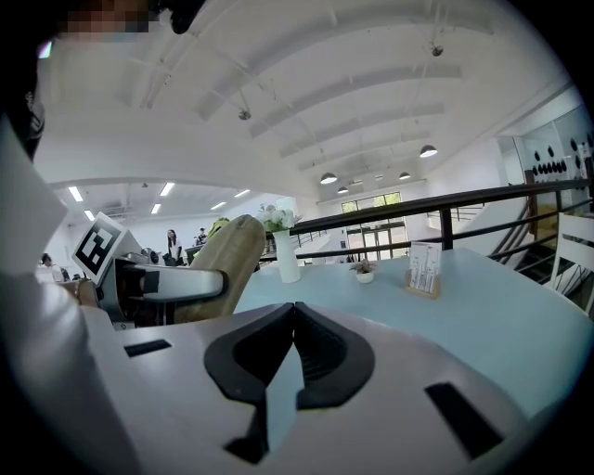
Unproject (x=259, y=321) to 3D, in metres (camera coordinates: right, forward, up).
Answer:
(-0.022, 0.074, -0.051)

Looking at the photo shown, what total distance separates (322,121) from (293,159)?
1904 mm

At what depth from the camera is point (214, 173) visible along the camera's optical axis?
3.009 metres

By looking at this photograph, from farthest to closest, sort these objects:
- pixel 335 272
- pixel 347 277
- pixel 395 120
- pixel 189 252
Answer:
1. pixel 395 120
2. pixel 189 252
3. pixel 335 272
4. pixel 347 277

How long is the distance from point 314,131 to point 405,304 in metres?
4.736

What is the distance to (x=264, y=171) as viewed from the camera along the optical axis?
4.311 m

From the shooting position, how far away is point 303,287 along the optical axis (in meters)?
0.553

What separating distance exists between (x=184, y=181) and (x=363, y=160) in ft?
20.423

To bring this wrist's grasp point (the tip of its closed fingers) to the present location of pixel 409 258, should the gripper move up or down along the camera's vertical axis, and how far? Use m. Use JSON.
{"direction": "down", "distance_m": 0.058}

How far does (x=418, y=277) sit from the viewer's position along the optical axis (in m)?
0.324

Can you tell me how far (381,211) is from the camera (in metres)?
0.692

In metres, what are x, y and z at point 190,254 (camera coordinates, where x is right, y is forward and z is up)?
(-1.814, 2.060, -0.331)

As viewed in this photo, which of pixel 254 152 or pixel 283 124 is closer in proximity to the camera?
pixel 283 124

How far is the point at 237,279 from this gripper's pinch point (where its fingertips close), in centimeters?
6.3

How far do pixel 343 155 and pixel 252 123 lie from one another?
134.42 inches

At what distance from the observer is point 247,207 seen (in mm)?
5621

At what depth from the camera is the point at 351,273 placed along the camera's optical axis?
58.2 cm

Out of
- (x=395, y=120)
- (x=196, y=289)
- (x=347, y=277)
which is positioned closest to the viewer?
(x=196, y=289)

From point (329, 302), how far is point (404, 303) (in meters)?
0.215

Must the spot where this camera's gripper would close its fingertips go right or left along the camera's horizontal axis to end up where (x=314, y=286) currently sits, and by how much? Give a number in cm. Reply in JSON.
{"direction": "right", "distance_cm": 7.7}

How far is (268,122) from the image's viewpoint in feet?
9.826

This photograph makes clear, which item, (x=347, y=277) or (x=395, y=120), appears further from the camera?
(x=395, y=120)

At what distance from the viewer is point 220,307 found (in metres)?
0.117

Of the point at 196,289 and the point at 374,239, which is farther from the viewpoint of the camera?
the point at 374,239

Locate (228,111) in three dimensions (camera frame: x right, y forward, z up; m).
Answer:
(-1.443, 2.228, 2.626)

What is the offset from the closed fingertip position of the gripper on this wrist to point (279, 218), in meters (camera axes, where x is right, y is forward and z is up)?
(-0.062, 0.459, 0.122)

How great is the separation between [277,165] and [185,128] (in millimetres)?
3091
